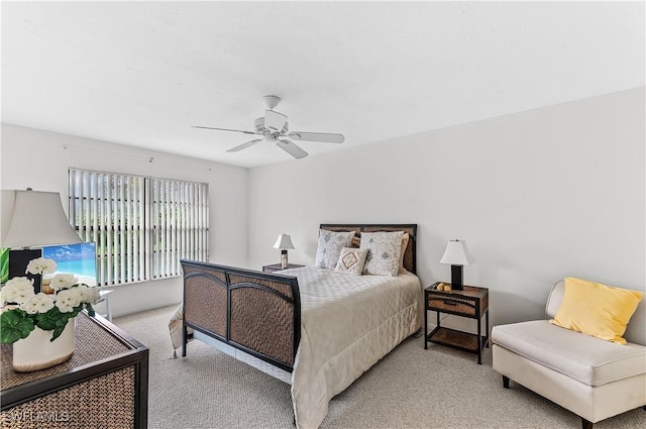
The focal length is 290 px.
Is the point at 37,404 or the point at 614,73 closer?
the point at 37,404

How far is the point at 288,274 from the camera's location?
12.1 ft

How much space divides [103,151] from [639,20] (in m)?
5.39

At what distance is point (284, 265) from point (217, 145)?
6.73 feet

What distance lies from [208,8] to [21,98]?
2.38 meters

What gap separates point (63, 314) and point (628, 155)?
4.00 meters

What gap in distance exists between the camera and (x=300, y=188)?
5.05 m

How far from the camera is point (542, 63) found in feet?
6.88

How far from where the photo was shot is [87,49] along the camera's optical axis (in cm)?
190

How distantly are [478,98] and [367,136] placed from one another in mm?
1445

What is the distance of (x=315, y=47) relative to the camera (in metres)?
1.87

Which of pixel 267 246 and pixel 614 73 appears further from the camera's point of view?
pixel 267 246

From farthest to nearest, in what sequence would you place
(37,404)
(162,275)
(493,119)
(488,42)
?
(162,275) → (493,119) → (488,42) → (37,404)

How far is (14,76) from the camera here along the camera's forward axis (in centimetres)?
221

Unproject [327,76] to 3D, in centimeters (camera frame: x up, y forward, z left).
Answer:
(106, 223, -3)

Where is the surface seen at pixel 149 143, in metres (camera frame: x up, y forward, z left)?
(1.01, 4.15, 2.47)

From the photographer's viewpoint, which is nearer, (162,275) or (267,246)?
(162,275)

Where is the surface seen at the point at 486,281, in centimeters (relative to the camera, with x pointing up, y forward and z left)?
(-74, 322, -180)

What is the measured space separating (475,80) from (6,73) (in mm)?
3582

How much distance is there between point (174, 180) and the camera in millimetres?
4789

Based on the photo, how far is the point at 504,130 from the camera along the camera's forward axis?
3.12 meters

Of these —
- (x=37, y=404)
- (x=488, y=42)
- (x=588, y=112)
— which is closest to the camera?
(x=37, y=404)

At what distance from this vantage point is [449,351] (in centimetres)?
302
